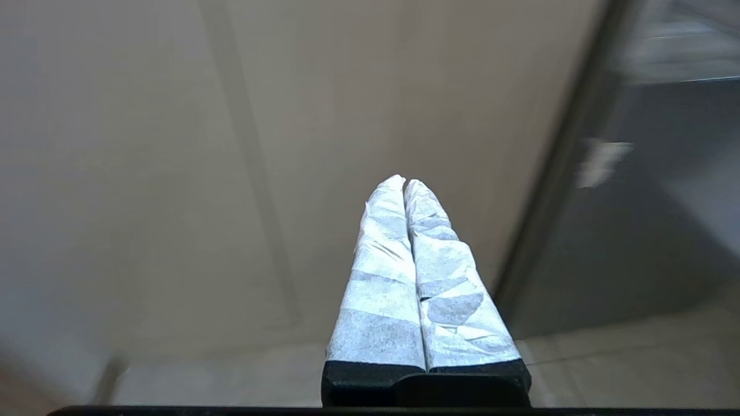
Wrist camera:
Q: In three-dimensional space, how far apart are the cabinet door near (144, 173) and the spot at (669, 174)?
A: 988mm
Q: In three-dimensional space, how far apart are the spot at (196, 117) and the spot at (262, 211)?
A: 226mm
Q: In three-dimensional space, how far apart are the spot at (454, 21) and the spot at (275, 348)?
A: 975mm
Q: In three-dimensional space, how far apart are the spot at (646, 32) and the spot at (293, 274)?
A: 795mm
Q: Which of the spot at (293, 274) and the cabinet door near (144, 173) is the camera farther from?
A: the spot at (293, 274)
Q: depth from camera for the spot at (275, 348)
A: 1116mm
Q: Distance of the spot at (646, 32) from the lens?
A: 510mm
